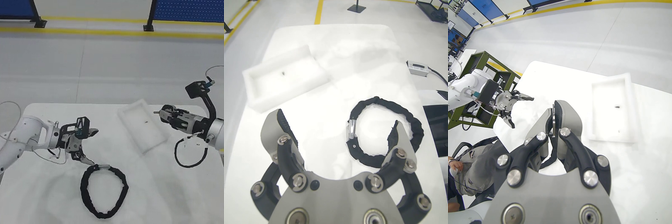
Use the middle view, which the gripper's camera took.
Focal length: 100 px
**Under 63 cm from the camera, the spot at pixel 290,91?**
yes

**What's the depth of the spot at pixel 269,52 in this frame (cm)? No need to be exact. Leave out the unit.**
44

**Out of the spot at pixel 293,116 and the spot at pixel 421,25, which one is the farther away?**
spot at pixel 421,25

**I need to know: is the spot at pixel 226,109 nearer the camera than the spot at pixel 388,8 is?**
yes

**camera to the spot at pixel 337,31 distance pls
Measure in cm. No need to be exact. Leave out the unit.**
49

